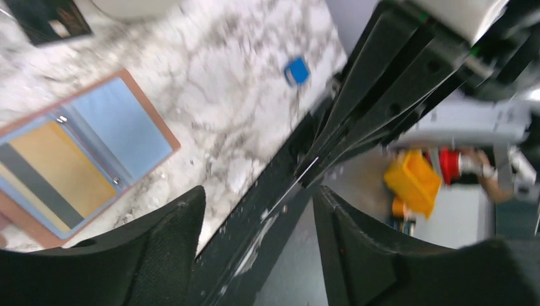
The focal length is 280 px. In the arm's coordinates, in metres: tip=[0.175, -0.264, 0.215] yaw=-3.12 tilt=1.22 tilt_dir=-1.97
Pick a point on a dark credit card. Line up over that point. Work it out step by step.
Dark credit card: pixel (51, 21)
Where the gripper would land: (120, 194)
Gap right in the image ≈ -0.070 m
Gap up in the image ≈ 0.156 m
Image right, in the arm's axes = (cos(yaw), sin(yaw)) = (cos(-3.12), sin(-3.12)) = (-1.000, -0.022)
Image up, in the arm's axes = (-sin(yaw), cos(yaw)) = (0.022, -1.000)
Move = gap right · image right + gap up · image up = -0.070 · (-1.000, -0.022) + 0.156 · (0.022, -1.000) = (0.073, -0.154) m
Goal = tip + move = (0.175, -0.264) + (0.073, -0.154) = (0.248, -0.418) m
Length of the move = √(0.073² + (-0.154)²) = 0.170 m
Already lined up (within 0.02 m)? 0.170 ≥ 0.02, so no
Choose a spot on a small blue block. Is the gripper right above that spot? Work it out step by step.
Small blue block: pixel (295, 71)
Where the gripper would land: (120, 194)
Gap right in the image ≈ 0.274 m
Gap up in the image ≈ 0.224 m
Image right, in the arm's axes = (cos(yaw), sin(yaw)) = (cos(-3.12), sin(-3.12)) = (-1.000, -0.022)
Image up, in the arm's axes = (-sin(yaw), cos(yaw)) = (0.022, -1.000)
Move = gap right · image right + gap up · image up = 0.274 · (-1.000, -0.022) + 0.224 · (0.022, -1.000) = (-0.269, -0.230) m
Goal = tip + move = (0.175, -0.264) + (-0.269, -0.230) = (-0.094, -0.494) m
Length of the move = √((-0.269)² + (-0.230)²) = 0.354 m
Lined up (within 0.02 m)? 0.354 ≥ 0.02, so no
